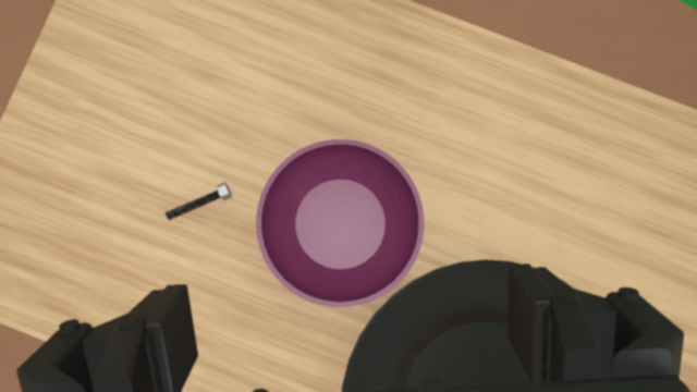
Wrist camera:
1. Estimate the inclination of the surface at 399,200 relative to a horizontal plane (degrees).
about 52°
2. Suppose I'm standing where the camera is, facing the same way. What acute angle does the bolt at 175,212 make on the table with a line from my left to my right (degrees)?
about 24°
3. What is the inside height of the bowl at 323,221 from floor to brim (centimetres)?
about 3 cm
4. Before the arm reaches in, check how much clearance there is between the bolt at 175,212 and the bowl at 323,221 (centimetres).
about 3 cm
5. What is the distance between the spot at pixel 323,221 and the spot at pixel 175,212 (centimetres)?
about 9 cm
